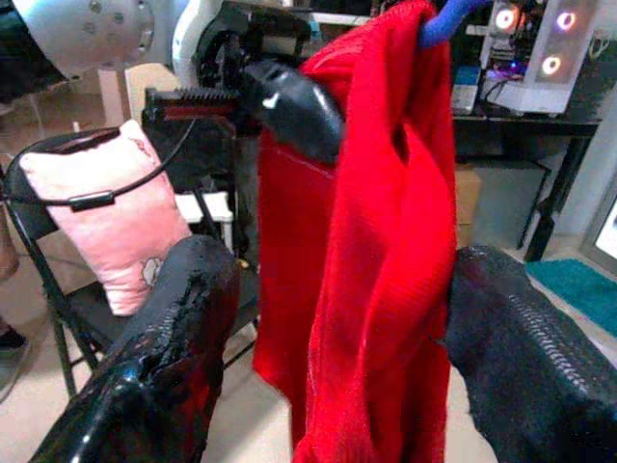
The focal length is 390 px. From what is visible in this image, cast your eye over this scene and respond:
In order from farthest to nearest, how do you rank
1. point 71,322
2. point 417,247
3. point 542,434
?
point 71,322, point 417,247, point 542,434

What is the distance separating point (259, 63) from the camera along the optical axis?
18.0 cm

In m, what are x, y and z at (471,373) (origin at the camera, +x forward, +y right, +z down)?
(0.077, 0.032, 0.029)

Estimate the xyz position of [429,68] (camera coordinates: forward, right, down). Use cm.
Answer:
(10.1, 3.1, -4.2)

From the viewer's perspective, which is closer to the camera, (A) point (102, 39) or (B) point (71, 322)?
(A) point (102, 39)

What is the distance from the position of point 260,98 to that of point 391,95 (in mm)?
88

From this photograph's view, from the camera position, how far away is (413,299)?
0.079 m

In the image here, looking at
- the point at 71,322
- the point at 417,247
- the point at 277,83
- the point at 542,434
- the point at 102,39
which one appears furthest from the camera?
the point at 71,322

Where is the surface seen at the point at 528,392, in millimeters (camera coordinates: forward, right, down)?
(63, 35, 27)

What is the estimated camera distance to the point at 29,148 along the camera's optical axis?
0.807 meters

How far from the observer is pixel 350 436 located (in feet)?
0.291

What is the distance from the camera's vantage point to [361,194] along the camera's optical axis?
88 mm

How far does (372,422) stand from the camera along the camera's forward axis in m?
0.089

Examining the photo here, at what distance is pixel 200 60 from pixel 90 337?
83.0 cm

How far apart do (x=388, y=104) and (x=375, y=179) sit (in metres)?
0.019

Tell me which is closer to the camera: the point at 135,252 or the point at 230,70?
the point at 230,70

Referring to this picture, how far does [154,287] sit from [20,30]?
204mm

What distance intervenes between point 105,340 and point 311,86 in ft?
2.763

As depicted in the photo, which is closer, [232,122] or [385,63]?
[385,63]

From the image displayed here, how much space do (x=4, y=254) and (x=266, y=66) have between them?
1.066m

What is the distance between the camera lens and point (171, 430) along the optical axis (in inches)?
2.41

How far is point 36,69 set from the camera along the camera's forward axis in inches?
8.40

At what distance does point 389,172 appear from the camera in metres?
0.088
